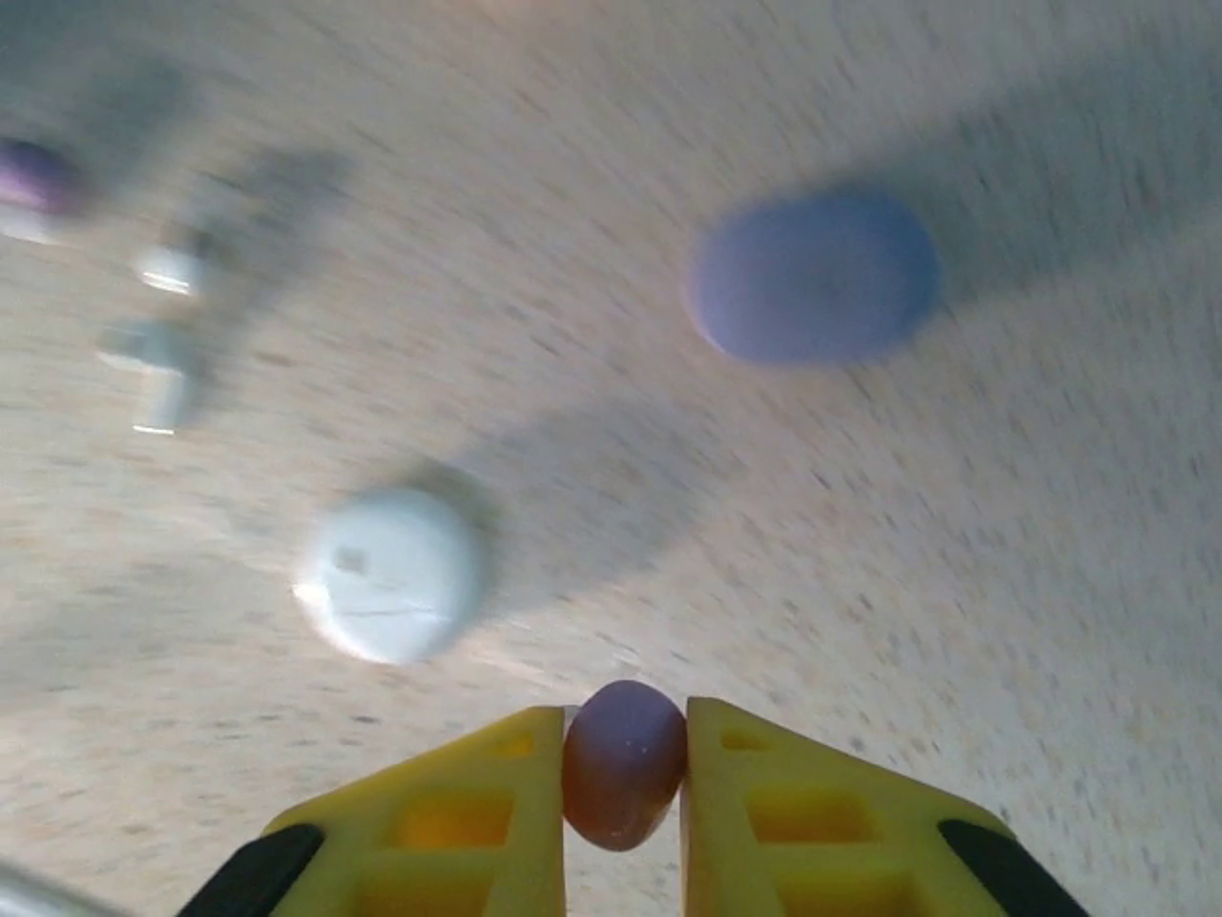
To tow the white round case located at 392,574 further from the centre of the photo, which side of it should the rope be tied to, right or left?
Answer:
left
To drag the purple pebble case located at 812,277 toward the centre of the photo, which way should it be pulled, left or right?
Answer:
left
